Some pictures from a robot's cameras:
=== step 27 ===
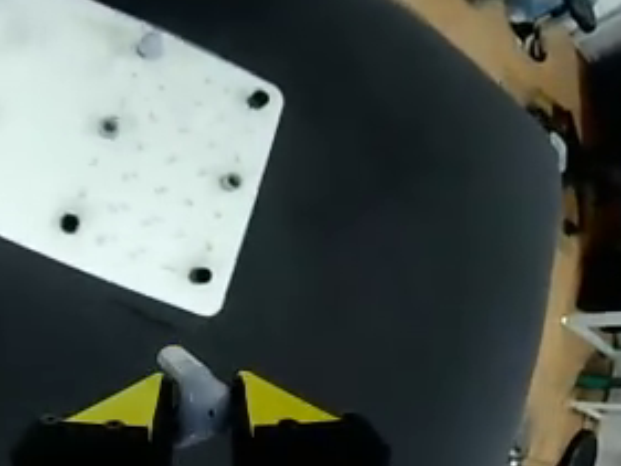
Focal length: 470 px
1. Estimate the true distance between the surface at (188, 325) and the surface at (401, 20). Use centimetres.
The distance is about 33.0 cm.
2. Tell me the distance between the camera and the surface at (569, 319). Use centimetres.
Somewhere near 193.4 cm.
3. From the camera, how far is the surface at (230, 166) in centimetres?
Close to 28.9 cm.
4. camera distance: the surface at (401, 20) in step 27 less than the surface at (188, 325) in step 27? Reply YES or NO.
NO
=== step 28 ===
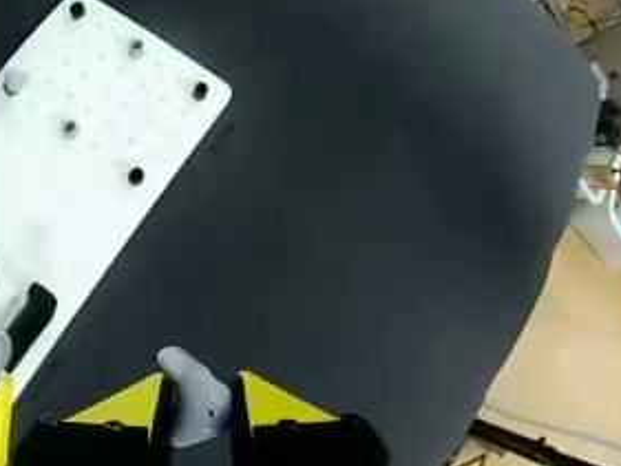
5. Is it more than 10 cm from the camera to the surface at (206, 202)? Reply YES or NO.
YES
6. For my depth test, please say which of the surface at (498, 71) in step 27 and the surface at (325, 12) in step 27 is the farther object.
My answer is the surface at (498, 71) in step 27.
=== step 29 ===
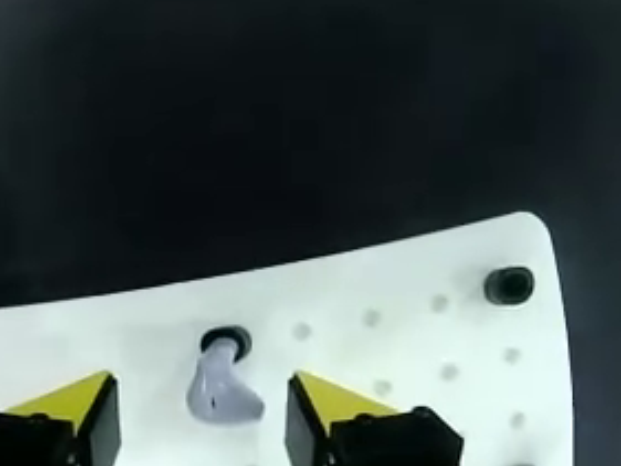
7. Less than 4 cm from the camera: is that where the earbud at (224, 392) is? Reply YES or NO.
NO
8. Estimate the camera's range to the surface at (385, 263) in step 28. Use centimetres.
38.1 cm, roughly.
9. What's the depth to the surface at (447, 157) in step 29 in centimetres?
Roughly 14.1 cm from the viewpoint.
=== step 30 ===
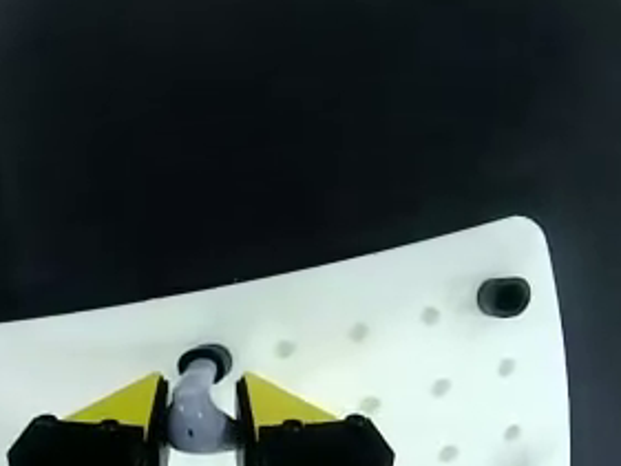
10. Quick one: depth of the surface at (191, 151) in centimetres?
Roughly 13.6 cm from the viewpoint.
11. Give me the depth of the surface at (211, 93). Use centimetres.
Around 13.8 cm.
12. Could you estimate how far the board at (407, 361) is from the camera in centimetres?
Its depth is about 12.1 cm.
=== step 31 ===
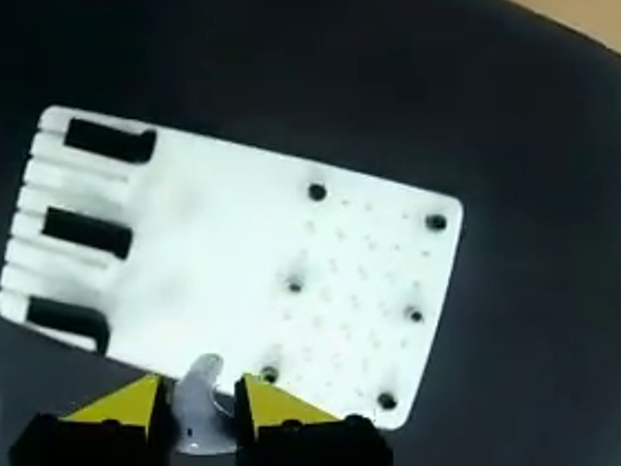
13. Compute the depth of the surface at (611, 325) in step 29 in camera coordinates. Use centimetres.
13.0 cm from the camera.
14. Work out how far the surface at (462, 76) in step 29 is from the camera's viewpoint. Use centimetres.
Approximately 14.4 cm.
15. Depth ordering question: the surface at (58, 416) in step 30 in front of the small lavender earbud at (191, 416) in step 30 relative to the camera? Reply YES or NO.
NO
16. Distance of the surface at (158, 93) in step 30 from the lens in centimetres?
Depth: 13.8 cm.
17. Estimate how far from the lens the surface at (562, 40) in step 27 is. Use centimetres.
About 230.7 cm.
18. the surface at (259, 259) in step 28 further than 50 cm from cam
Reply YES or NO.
NO
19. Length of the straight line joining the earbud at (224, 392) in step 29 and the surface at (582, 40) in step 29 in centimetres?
Close to 16.8 cm.
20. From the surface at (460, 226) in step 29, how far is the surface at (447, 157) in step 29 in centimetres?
I get 2.1 cm.
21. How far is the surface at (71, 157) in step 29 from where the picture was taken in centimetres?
14.9 cm.
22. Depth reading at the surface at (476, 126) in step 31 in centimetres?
Somewhere near 31.2 cm.
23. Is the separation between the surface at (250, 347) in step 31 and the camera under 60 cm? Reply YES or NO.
YES
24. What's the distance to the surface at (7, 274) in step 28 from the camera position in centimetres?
The surface at (7, 274) in step 28 sits about 27.3 cm away.
